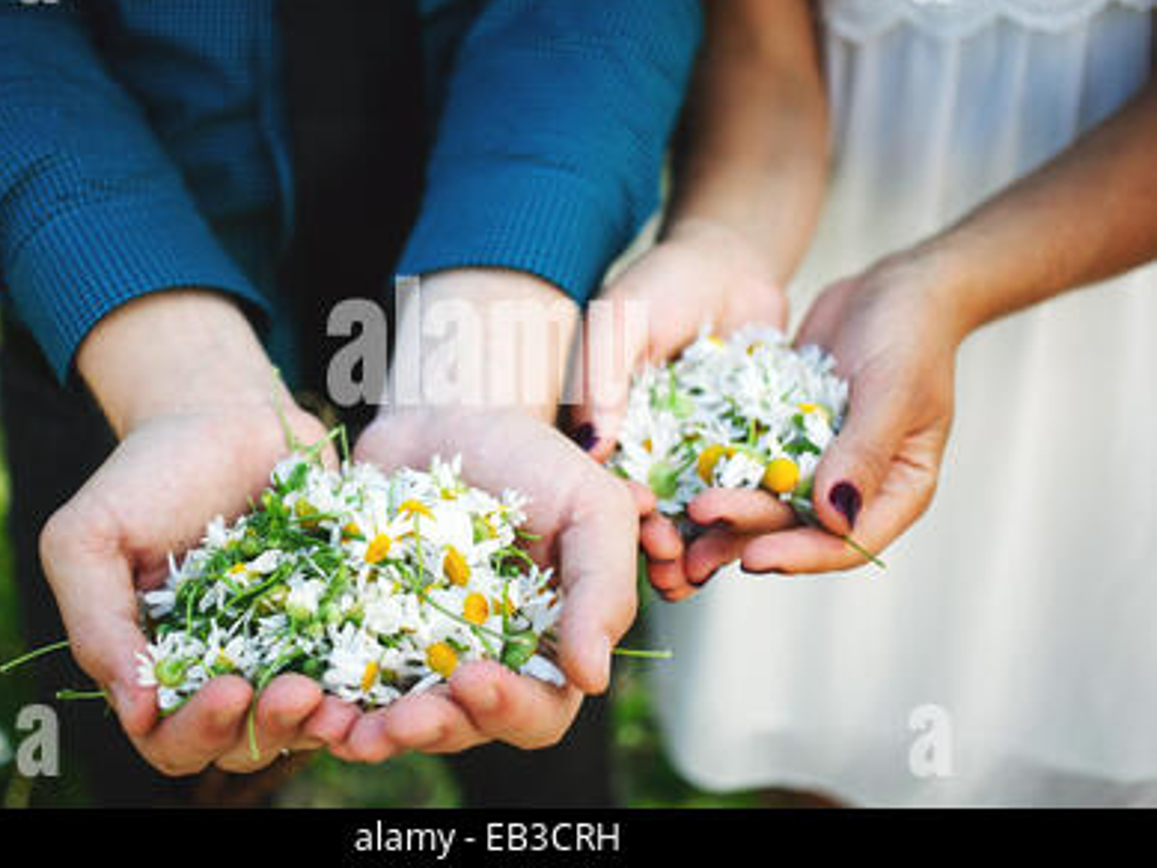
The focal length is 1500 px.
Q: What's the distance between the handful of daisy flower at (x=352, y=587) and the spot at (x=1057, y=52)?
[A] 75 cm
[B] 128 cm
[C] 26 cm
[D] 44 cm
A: [D] 44 cm
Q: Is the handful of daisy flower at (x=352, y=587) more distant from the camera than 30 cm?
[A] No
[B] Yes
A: [B] Yes
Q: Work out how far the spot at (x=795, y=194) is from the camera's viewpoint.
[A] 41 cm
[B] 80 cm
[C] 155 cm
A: [B] 80 cm
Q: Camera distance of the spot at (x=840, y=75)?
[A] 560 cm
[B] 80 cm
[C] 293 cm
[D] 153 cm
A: [B] 80 cm
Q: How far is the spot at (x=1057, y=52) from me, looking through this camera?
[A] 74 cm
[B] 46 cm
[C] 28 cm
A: [A] 74 cm
